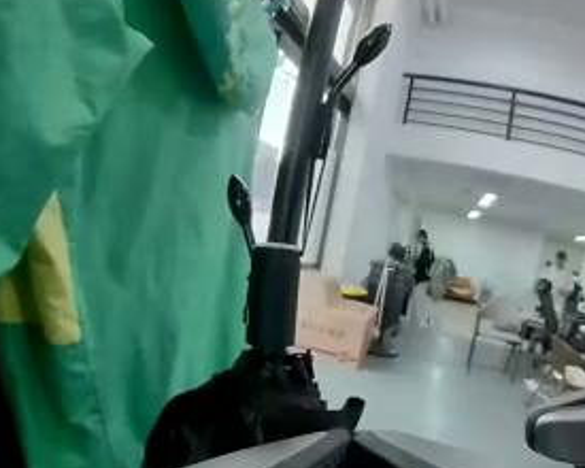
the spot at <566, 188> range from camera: 138.5 inches
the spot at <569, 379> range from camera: 68.1 inches
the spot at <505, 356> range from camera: 117.5 inches
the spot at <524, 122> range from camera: 151.1 inches
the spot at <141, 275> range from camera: 10.9 inches
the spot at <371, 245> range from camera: 165.3 inches
